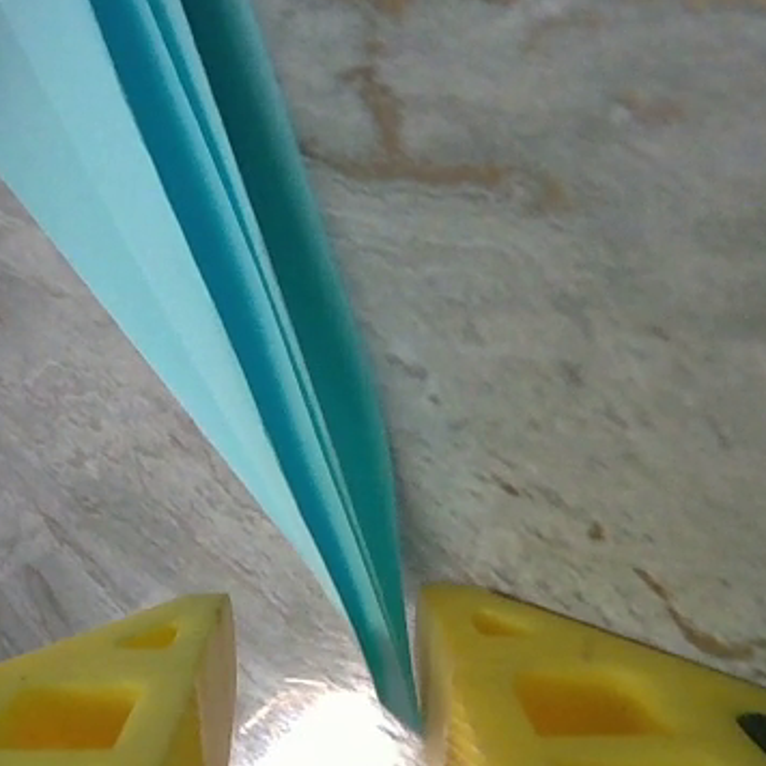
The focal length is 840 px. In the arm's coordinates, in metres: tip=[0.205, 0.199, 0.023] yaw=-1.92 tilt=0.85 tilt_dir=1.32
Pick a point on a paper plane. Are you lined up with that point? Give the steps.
Paper plane: at (166, 181)
Going straight down, the gripper lands at: (365, 599)
Gap right in the picture ≈ -0.032 m
Gap up in the picture ≈ 0.043 m
Picture right, in the arm's axes = (cos(yaw), sin(yaw)) = (cos(-1.92), sin(-1.92)) = (-0.342, -0.940)
Picture up, in the arm's axes = (-sin(yaw), cos(yaw)) = (0.940, -0.342)
Move = gap right × picture right + gap up × picture up = -0.032 × (-0.342, -0.940) + 0.043 × (0.940, -0.342) = (0.051, 0.015) m
New position = tip + move = (0.205, 0.199) + (0.051, 0.015) = (0.256, 0.214) m
Distance to move = √(0.051² + 0.015²) = 0.053 m
Lined up (within 0.02 m)? 0.053 ≥ 0.02, so no
